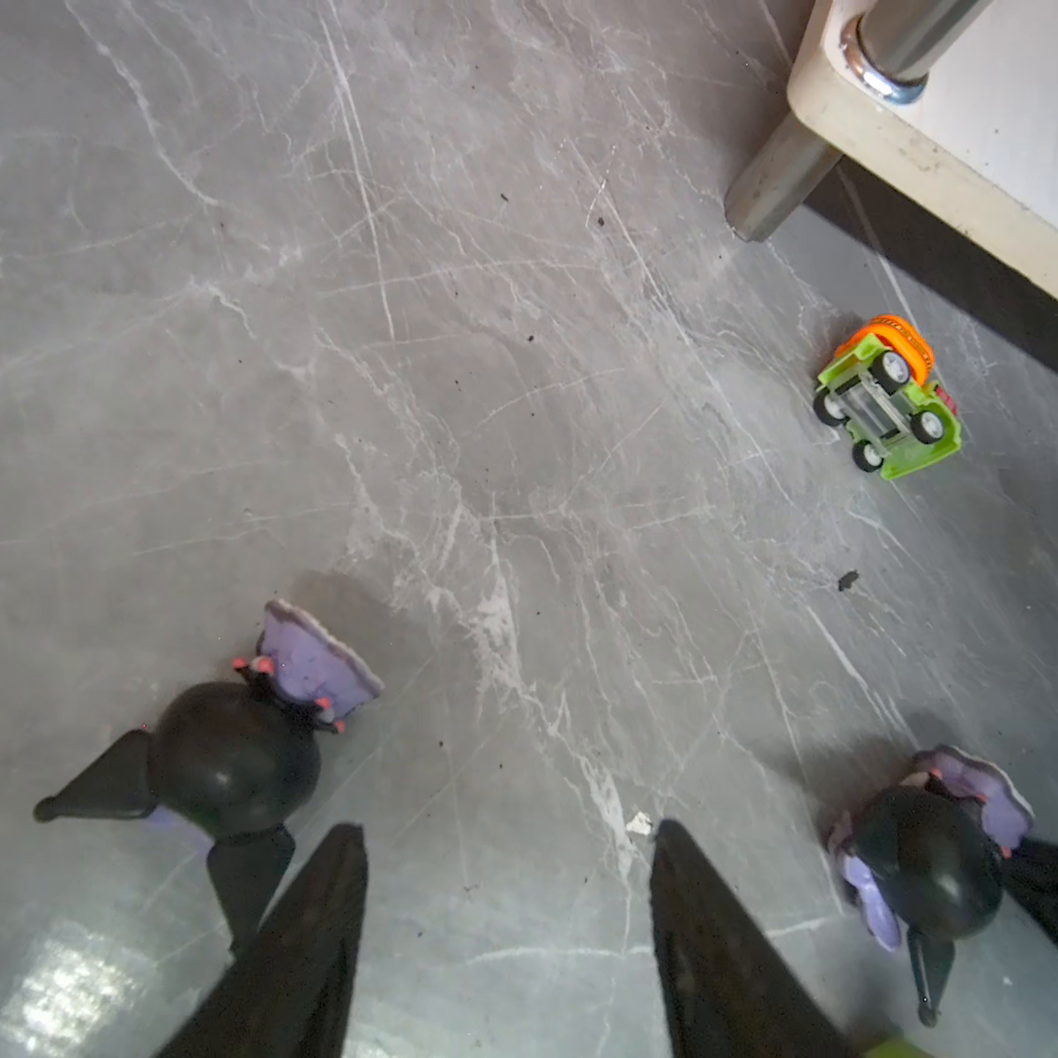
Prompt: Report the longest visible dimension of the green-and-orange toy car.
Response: Approximately 5.0 centimeters

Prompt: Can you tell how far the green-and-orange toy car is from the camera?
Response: Approximately 21.0 centimeters

